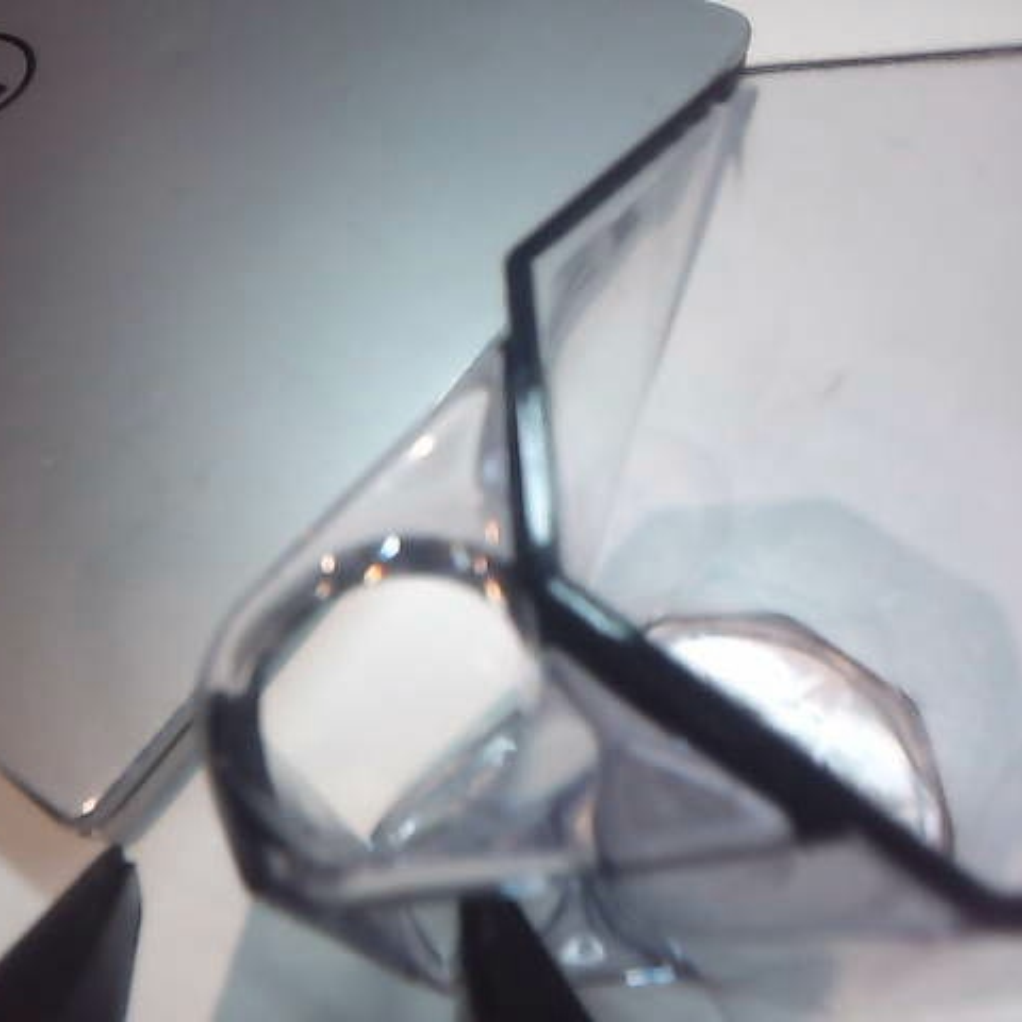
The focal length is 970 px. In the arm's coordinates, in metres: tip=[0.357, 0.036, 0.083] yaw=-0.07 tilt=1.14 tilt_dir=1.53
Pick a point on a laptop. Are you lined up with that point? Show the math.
Laptop: at (79, 292)
Spot straight below the gripper: (359, 979)
Offset right in the picture ≈ -0.061 m
Offset up in the picture ≈ 0.124 m
Picture right, in the arm's axes = (cos(yaw), sin(yaw)) = (cos(-0.07), sin(-0.07)) = (0.998, -0.070)
Picture up, in the arm's axes = (-sin(yaw), cos(yaw)) = (0.070, 0.998)
Move = offset right × picture right + offset up × picture up = -0.061 × (0.998, -0.070) + 0.124 × (0.070, 0.998) = (-0.052, 0.128) m
Target = tip + move = (0.357, 0.036) + (-0.052, 0.128) = (0.305, 0.164) m
Length of the move = √((-0.052)² + 0.128²) = 0.138 m
Lined up (within 0.02 m)? 0.138 ≥ 0.02, so no
